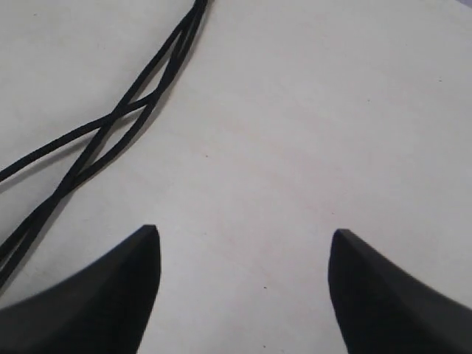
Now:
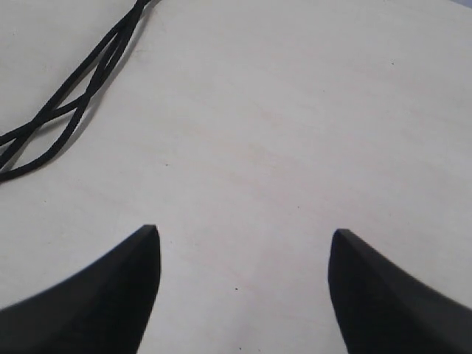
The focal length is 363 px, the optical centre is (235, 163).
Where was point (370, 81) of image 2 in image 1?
[412, 97]
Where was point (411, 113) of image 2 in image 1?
[451, 133]
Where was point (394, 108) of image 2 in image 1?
[434, 126]
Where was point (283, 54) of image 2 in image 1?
[327, 60]
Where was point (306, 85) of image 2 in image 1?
[347, 93]
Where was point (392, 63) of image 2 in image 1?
[435, 81]
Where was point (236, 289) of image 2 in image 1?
[263, 288]
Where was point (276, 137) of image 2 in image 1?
[313, 142]
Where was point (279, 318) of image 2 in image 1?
[304, 322]
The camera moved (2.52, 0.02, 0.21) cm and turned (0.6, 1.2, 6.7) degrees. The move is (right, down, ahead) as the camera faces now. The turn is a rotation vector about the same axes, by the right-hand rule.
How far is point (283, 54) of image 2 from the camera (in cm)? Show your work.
In image 1: (327, 60)
Lens distortion: small
Corrected for the turn = (327, 60) rotated by (-0.6, -1.2, -6.7) degrees = (306, 55)
Shift in x = 306 - 283 = 23 px
Pixels from centre = 306 - 235 = 71 px
Depth = (focal length * move right - pixels from centre * move ahead) / shift = (363 * 2.52 - 71 * 0.21) / 23 = (914.76 - 14.91) / 23 = 899.85 / 23 = 39.1 cm
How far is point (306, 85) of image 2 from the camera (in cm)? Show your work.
In image 1: (347, 93)
Lens distortion: small
Corrected for the turn = (347, 93) rotated by (-0.6, -1.2, -6.7) degrees = (330, 85)
Shift in x = 330 - 306 = 24 px
Pixels from centre = 330 - 235 = 95 px
Depth = (focal length * move right - pixels from centre * move ahead) / shift = (363 * 2.52 - 95 * 0.21) / 24 = (914.76 - 19.95) / 24 = 894.81 / 24 = 37.3 cm
